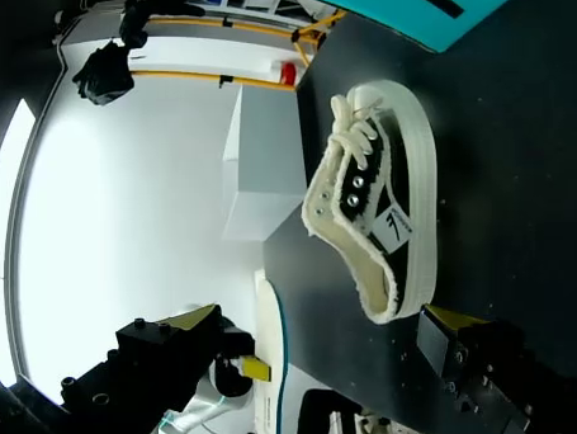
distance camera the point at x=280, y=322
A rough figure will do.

27 cm

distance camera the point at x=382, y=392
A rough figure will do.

28 cm

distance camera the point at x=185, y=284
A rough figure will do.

157 cm

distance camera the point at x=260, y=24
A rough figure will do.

188 cm

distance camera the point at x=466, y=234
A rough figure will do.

19 cm

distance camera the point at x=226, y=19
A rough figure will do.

157 cm

